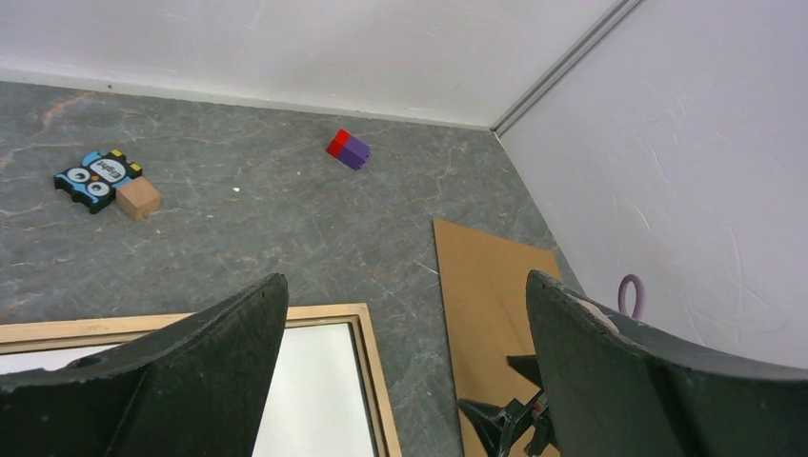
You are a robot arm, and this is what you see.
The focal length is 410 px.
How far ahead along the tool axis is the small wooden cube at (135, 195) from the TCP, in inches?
8.9 inches along the approach axis.

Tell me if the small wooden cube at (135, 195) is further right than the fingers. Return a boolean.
false

